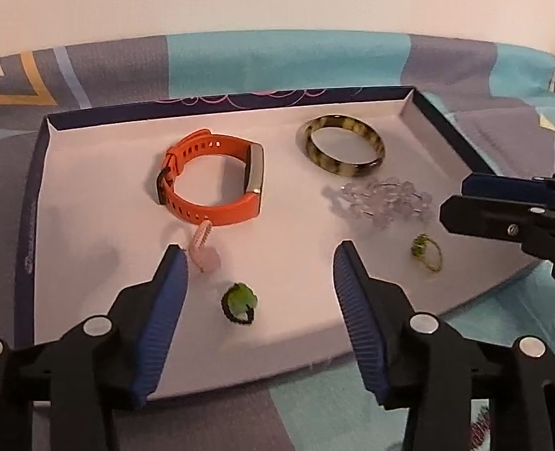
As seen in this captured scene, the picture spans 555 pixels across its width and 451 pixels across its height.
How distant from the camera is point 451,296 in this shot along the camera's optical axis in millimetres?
209

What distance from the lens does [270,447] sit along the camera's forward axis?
0.149 meters

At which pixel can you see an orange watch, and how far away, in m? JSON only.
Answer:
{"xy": [216, 176], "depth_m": 0.238}

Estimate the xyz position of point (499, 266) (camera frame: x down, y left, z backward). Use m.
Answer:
(0.034, -0.150, -0.227)

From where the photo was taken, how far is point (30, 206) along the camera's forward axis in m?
0.170

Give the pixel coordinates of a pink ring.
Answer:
(203, 256)

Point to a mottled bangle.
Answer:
(343,145)

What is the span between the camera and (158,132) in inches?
9.66

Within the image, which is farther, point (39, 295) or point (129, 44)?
point (129, 44)

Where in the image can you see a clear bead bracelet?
(383,198)

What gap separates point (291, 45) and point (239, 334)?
24.9 cm

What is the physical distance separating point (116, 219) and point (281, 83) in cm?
20.1

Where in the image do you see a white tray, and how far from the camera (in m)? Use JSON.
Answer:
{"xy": [83, 228], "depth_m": 0.197}

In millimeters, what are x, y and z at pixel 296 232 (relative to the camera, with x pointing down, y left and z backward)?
(4, -11, -223)

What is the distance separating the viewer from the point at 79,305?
169 mm

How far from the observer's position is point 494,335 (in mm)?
196

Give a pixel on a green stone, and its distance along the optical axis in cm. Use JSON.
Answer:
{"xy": [426, 253], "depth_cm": 22.7}

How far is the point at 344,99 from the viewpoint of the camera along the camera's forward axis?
0.936 ft

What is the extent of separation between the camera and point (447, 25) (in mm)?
375

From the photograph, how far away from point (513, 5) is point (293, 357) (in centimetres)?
52.0

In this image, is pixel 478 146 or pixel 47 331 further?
pixel 478 146

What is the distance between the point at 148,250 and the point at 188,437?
101 mm
